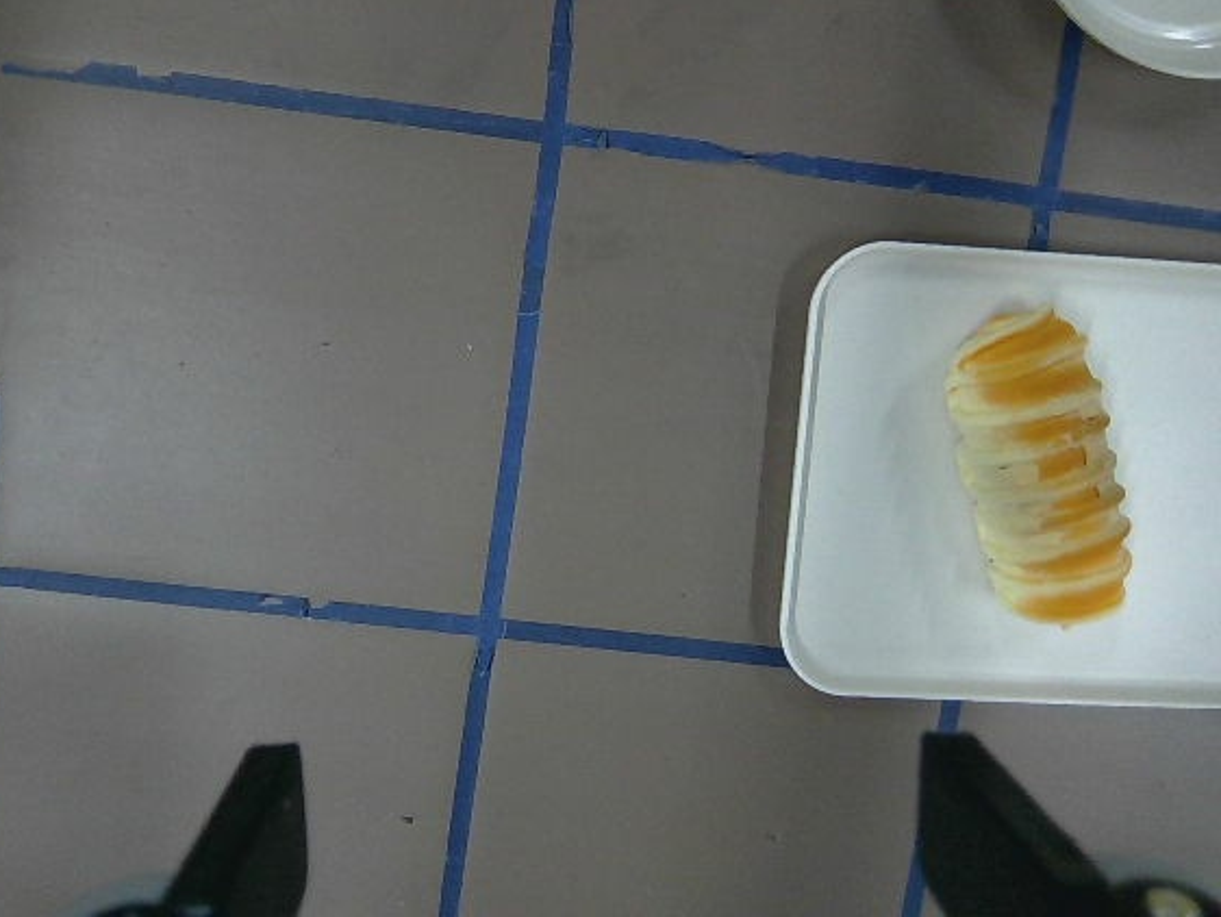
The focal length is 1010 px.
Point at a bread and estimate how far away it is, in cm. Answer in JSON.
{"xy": [1035, 455], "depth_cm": 45.4}
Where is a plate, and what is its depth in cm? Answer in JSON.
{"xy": [889, 607], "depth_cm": 49.8}
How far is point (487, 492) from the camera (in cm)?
48.5
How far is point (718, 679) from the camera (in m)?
0.501
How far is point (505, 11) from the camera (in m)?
0.457
